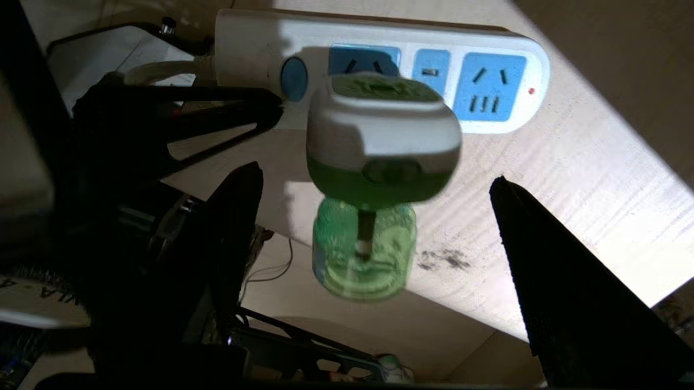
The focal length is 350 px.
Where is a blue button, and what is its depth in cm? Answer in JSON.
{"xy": [295, 75], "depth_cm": 16.8}
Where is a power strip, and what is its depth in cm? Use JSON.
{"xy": [280, 50], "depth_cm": 16.2}
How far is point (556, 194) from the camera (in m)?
0.271
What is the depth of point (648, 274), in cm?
33.6
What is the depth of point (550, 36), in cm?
21.0
